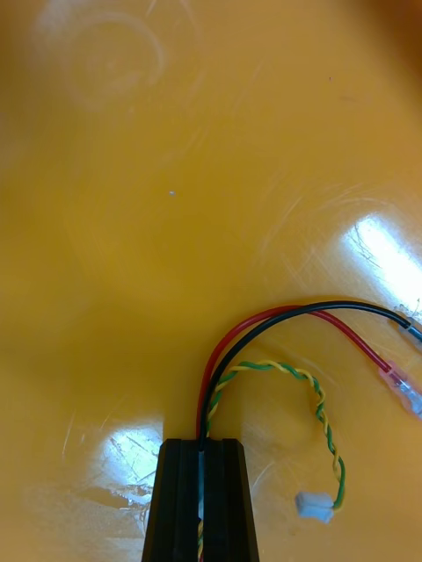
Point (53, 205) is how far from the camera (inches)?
About 3.3 inches
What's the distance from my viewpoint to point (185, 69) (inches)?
About 3.0 inches
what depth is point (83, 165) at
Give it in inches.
About 3.2 inches
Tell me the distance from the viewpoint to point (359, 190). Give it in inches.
About 3.3 inches
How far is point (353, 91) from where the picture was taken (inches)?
About 3.0 inches
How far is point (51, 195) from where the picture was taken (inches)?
About 3.2 inches
